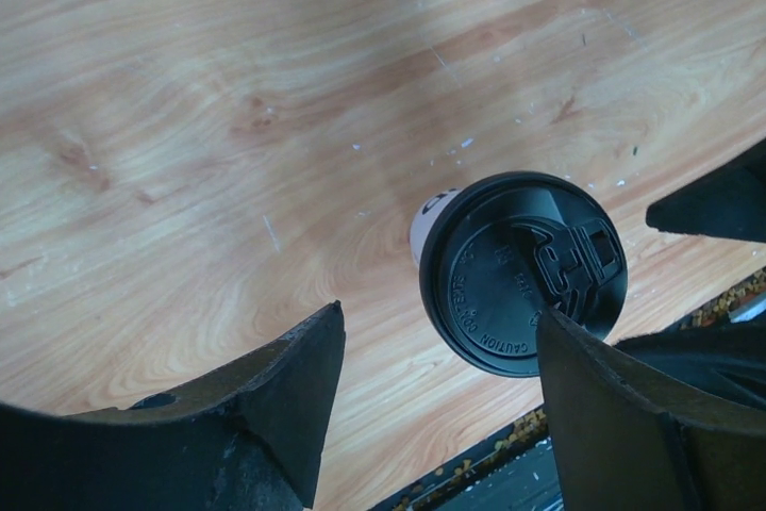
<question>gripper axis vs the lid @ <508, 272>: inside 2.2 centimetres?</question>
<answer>no</answer>
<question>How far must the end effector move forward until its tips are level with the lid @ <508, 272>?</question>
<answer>3.4 centimetres</answer>
